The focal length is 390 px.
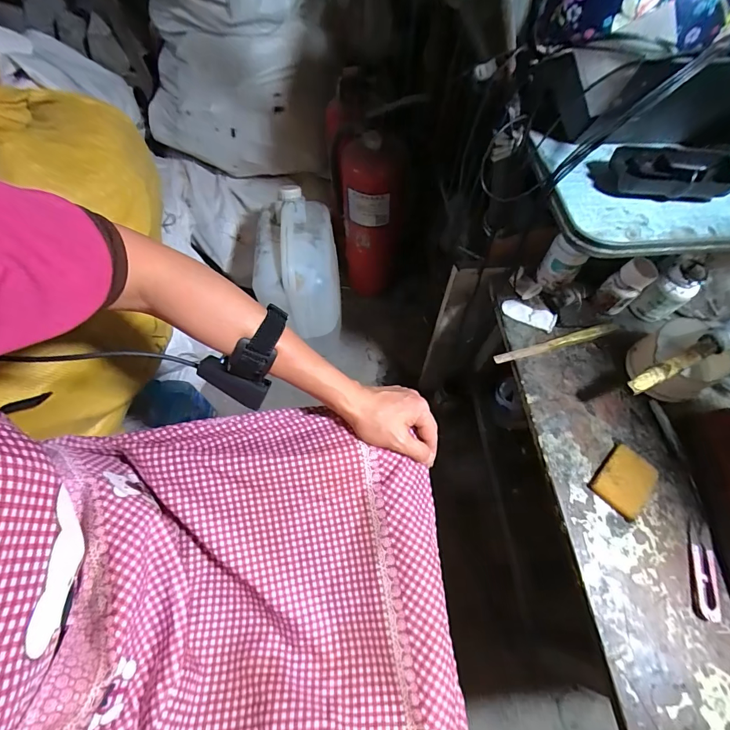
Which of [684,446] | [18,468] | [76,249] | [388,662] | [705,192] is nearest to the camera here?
[18,468]

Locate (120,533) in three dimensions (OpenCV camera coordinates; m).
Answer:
(-0.199, 0.137, 0.315)

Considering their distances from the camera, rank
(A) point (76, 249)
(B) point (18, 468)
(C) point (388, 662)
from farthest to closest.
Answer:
(C) point (388, 662)
(A) point (76, 249)
(B) point (18, 468)

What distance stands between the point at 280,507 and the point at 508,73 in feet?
1.584

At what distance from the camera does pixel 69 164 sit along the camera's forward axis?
0.516 metres

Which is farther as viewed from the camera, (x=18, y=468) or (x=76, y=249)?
(x=76, y=249)

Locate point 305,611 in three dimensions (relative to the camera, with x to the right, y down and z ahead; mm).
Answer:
(-56, 229, 361)

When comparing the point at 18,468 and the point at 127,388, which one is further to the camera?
the point at 127,388

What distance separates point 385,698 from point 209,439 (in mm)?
278

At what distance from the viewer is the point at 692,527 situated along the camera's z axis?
42.3 cm

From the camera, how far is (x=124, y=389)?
58.3 centimetres

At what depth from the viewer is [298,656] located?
13.66 inches

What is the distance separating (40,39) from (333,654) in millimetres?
1156

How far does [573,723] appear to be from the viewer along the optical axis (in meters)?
0.649

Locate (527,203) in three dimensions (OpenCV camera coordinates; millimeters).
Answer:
(215, -213, 505)

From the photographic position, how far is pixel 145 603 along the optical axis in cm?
32.9

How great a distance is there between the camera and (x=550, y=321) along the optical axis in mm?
531

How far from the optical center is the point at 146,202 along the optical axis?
0.569 metres

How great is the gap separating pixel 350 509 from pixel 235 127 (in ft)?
2.777

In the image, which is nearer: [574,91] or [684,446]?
[574,91]

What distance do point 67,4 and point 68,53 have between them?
0.183 meters

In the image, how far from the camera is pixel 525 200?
0.502 metres

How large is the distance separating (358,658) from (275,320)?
0.313m
